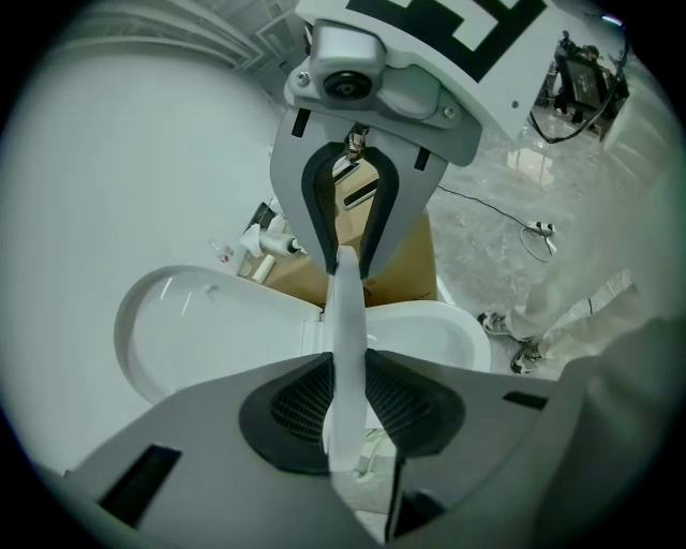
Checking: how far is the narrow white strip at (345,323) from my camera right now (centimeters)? Around 11.5 cm
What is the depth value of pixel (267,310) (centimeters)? Around 45.4 cm
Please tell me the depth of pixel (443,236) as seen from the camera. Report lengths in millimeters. Around 975 mm
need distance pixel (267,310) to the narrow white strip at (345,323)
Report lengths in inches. Around 16.5 in
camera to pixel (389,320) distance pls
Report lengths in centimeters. Around 46.9 cm
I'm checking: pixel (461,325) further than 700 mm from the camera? No
